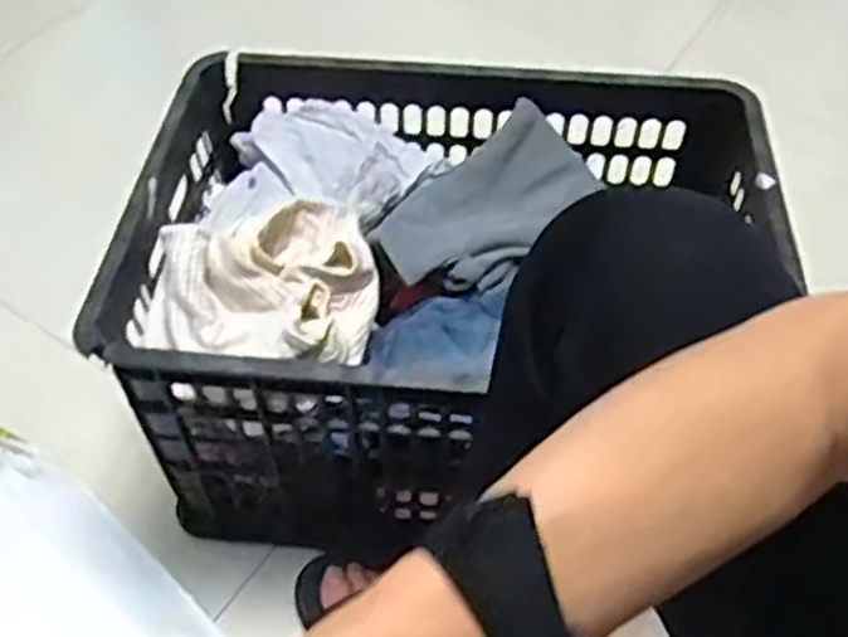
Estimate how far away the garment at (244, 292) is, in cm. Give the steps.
Opposite edges: (153, 292), (379, 290)
Physical size ≈ 16.8 cm
Size in the image = √((379 - 153)² + (292 - 290)²) = 226 px
Focal length ≈ 880 px
Depth = focal length × physical size / size in the image = 880 × 16.8 / 226 = 65.4 cm
